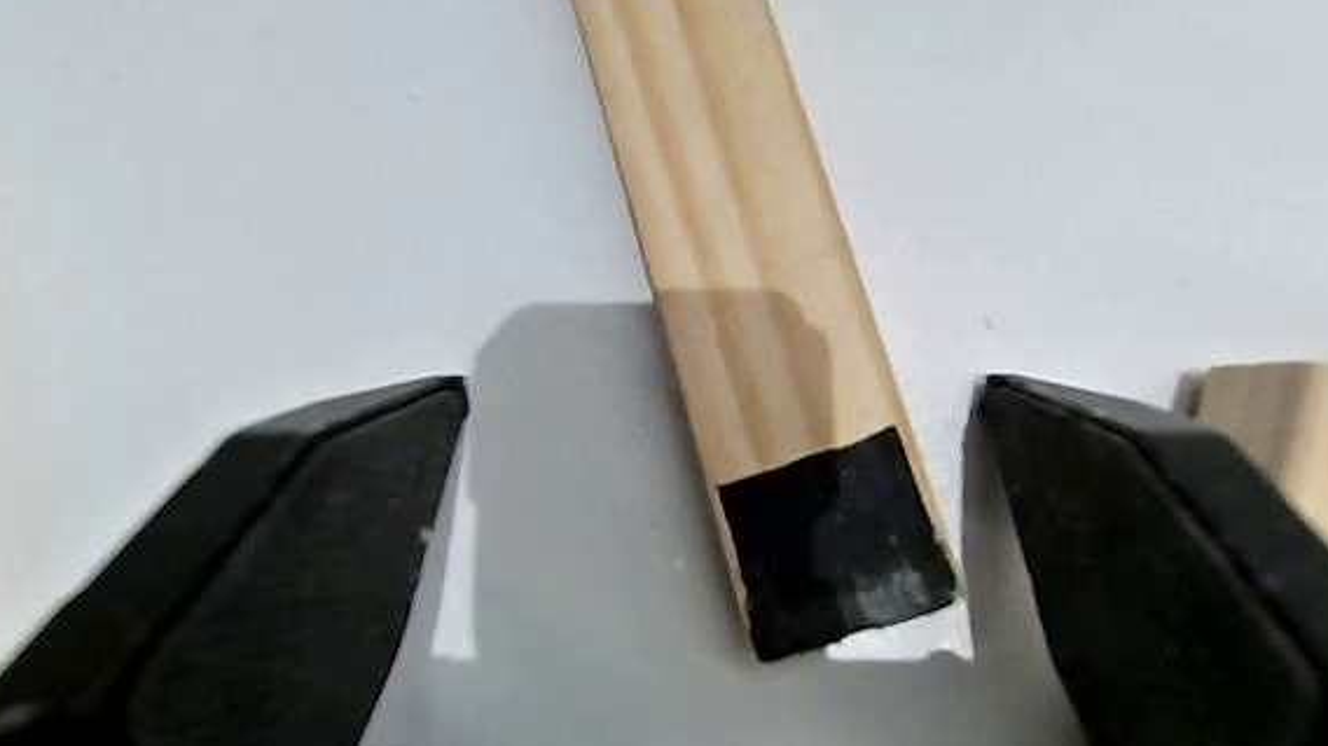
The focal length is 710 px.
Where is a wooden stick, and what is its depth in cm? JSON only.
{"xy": [826, 515], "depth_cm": 8.9}
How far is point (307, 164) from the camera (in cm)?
11.4
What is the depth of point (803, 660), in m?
0.097
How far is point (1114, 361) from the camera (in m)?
0.107
